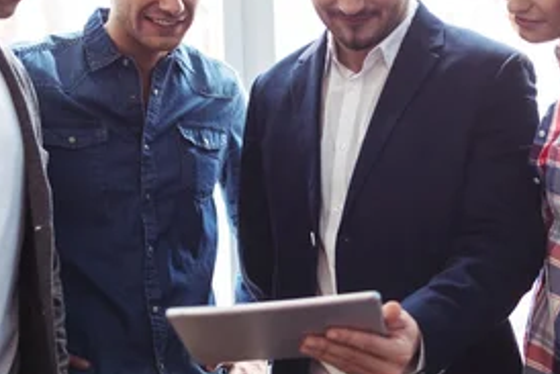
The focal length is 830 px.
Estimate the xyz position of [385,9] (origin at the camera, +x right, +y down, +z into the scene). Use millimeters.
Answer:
(179, -302, 1382)

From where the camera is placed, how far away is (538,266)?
51.1 inches

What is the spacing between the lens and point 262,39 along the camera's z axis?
1.96 metres

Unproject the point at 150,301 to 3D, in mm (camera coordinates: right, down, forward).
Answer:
(-225, 198, 1500)

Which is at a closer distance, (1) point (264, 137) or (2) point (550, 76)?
(1) point (264, 137)

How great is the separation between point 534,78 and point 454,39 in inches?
6.0

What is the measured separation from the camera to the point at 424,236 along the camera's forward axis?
4.27ft

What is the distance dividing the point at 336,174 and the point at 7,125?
1.73 feet

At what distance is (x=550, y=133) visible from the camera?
126 centimetres

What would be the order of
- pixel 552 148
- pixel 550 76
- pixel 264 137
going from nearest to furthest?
pixel 552 148 → pixel 264 137 → pixel 550 76

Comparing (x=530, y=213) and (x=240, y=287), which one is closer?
(x=530, y=213)

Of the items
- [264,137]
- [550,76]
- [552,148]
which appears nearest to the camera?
[552,148]

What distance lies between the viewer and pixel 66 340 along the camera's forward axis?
150 cm

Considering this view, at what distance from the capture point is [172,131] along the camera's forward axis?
5.11 ft

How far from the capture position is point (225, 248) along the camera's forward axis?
2047mm

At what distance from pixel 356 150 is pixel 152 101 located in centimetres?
42

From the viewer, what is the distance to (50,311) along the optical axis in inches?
52.0

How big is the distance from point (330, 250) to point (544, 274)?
344 millimetres

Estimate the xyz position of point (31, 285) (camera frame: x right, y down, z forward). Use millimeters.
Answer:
(-386, 150, 1349)

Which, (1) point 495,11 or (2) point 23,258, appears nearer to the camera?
(2) point 23,258

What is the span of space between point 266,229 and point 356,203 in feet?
0.85

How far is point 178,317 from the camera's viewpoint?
103cm

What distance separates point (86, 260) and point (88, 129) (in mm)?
234
